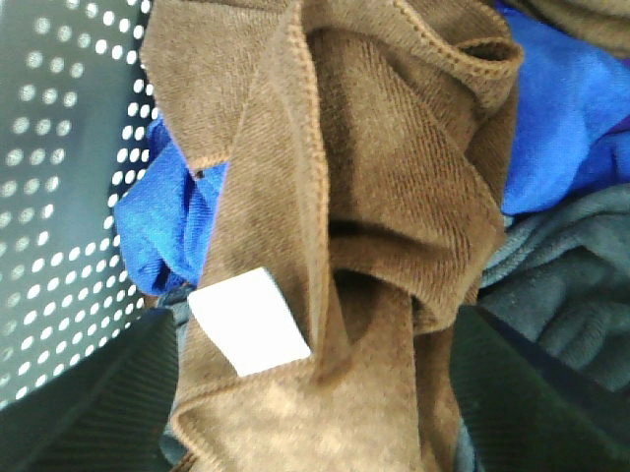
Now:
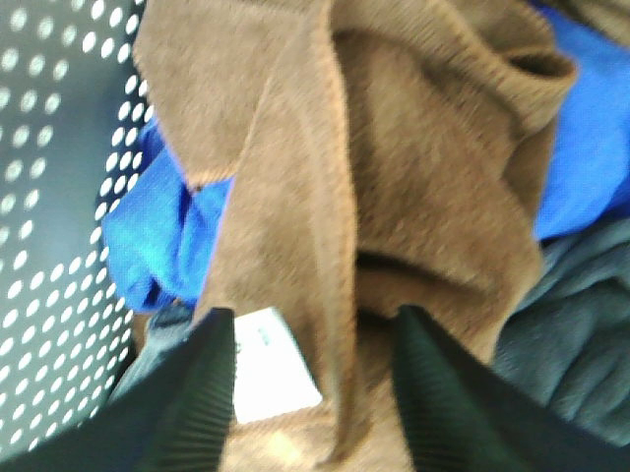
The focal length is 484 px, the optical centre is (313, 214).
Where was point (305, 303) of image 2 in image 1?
[294, 267]
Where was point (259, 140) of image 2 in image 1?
[250, 124]
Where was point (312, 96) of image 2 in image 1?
[291, 80]
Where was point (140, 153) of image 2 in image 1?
[147, 150]
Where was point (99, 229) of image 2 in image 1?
[112, 217]
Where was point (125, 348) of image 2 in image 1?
hidden
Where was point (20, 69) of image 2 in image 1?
[42, 69]
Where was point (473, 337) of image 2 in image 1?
[440, 289]
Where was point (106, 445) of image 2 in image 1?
on the gripper
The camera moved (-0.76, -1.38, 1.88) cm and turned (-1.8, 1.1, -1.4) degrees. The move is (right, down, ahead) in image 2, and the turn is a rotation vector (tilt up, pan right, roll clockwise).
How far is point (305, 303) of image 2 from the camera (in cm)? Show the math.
Same point in image 1: (294, 267)
Lens distortion: small
With the camera's turn undone = (294, 267) rotated by (1.8, -1.1, 1.4) degrees = (284, 251)
Parallax in y = 251 − 303 = -52 px
Pixels from centre = 251 − 214 = 37 px
Depth = (focal length × move down − pixels from centre × move ahead) / parallax = (484 × (-1.38) − 37 × 1.88) / (-52) = (-667.92 − 69.56) / (-52) = -737.48 / (-52) = 14.2 cm
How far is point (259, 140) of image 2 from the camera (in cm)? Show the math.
Same point in image 1: (250, 124)
Lens distortion: small
With the camera's turn undone = (250, 124) rotated by (1.8, -1.1, 1.4) degrees = (243, 106)
Parallax in y = 106 − 140 = -34 px
Pixels from centre = 106 − 214 = -108 px
Depth = (focal length × move down − pixels from centre × move ahead) / parallax = (484 × (-1.38) − (-108) × 1.88) / (-34) = (-667.92 − (-203.04)) / (-34) = -464.88 / (-34) = 13.7 cm
